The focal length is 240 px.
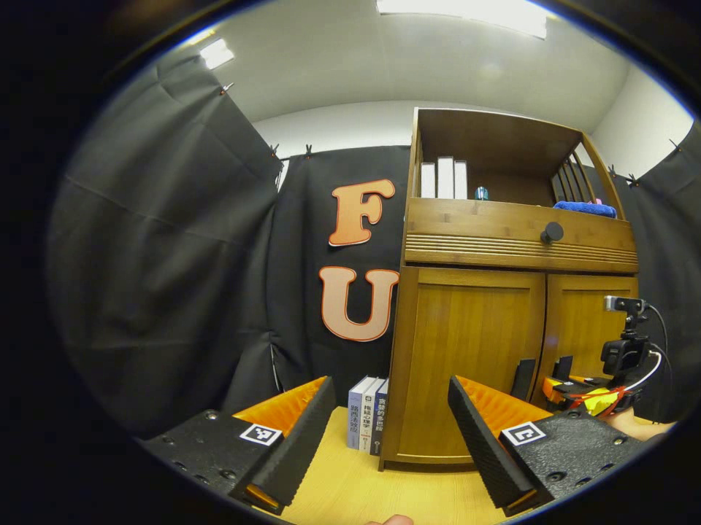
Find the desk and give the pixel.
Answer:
(358, 488)

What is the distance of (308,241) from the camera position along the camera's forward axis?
3.245 ft

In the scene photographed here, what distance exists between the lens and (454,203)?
0.408 meters

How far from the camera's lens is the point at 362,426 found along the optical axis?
1.528 ft

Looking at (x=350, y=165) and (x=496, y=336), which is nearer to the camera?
(x=496, y=336)

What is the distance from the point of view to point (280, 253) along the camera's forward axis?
987 millimetres

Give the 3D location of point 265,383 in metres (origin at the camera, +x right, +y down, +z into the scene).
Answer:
(-0.376, 0.554, 0.805)

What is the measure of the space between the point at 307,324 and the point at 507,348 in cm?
77.6

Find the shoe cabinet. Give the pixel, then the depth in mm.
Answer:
(512, 321), 322 mm

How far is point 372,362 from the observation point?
0.786m

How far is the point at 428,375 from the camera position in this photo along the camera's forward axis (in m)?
0.352

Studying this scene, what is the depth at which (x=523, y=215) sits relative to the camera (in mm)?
349

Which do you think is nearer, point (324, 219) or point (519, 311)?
point (519, 311)

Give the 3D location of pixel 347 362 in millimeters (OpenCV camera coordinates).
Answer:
(-23, 434, 829)

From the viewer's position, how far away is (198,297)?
645mm

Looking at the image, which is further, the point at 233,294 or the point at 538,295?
the point at 233,294

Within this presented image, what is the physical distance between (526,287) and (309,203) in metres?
0.940

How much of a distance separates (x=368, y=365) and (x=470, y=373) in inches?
20.90

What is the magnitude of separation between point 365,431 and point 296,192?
110.2 centimetres
